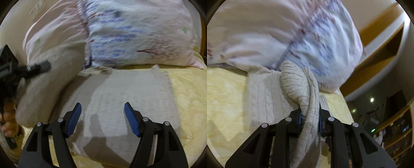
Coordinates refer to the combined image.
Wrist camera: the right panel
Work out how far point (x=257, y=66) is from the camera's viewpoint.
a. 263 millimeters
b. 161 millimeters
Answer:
b
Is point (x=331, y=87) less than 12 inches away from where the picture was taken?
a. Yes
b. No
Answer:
b
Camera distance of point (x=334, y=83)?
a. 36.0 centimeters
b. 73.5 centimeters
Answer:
a
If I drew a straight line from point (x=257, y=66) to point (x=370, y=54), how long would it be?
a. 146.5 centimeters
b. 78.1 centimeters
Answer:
b
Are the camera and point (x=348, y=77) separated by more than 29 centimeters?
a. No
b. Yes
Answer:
b
